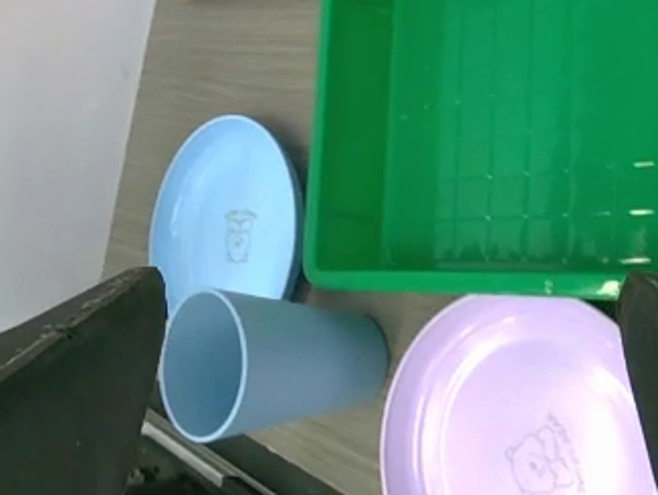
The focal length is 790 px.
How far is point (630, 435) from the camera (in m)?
0.40
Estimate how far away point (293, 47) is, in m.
0.64
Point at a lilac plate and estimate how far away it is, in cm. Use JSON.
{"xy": [517, 487], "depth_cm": 44.4}
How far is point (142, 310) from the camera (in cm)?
13.6
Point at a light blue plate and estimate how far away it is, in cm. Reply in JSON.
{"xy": [227, 215], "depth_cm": 67.2}
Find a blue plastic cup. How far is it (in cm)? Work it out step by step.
Pixel: (249, 362)
Endpoints: (257, 298), (286, 420)
Span in pixels = sqrt((286 - 257)^2 + (420 - 298)^2) = 125 px
Real span: about 7.3 cm
Depth = focal length * real span / span in pixels = 790 * 7.3 / 125 = 46.1 cm
